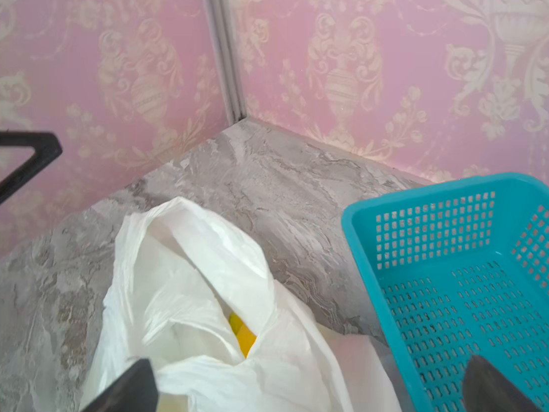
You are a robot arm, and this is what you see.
approach-axis distance from the fingertips to the bag at (213, 265):
6.8 inches
approach-axis distance from the fingertips to the fruit at (242, 338):
5.4 inches
approach-axis distance from the fingertips to the basket at (421, 193):
12.2 inches
the basket at (421, 193) left-right offset from the fingertips:
right 5.8 inches
the bag at (213, 265) horizontal side vs hand:
left
